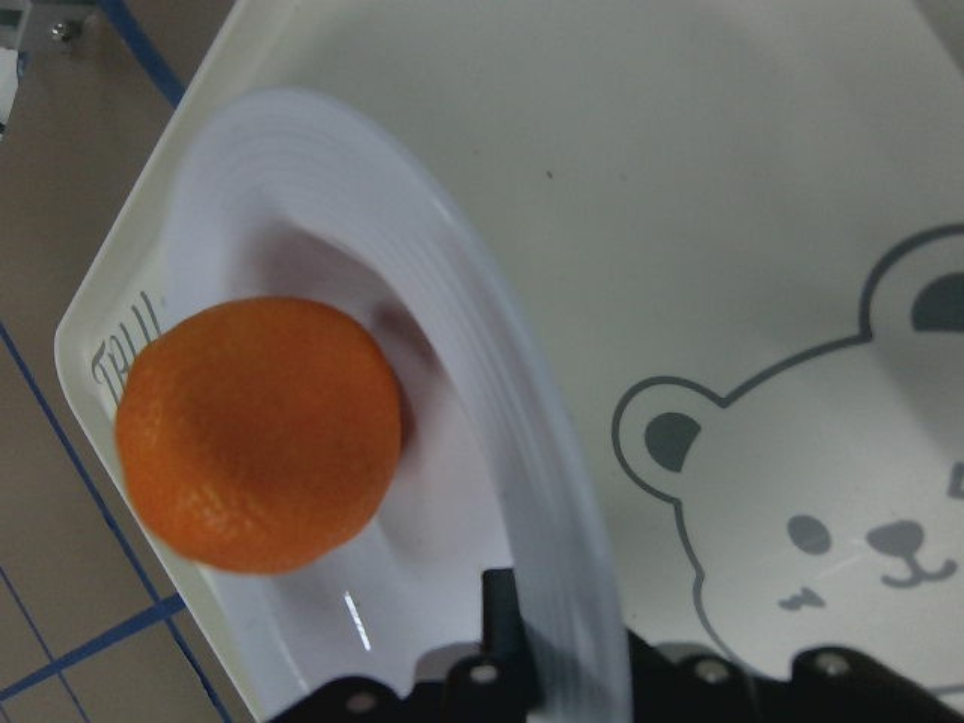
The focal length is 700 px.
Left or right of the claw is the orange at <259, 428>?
Left
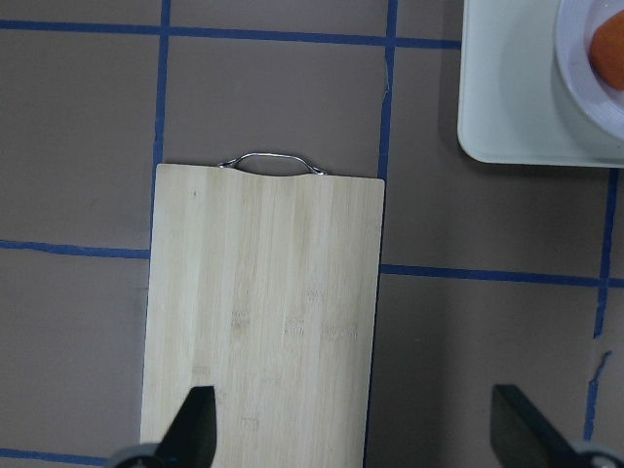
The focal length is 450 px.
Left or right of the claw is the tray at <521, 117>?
Right
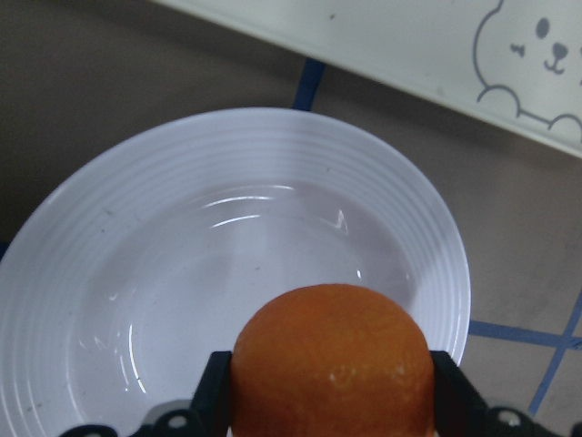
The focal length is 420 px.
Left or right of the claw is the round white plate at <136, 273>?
Left
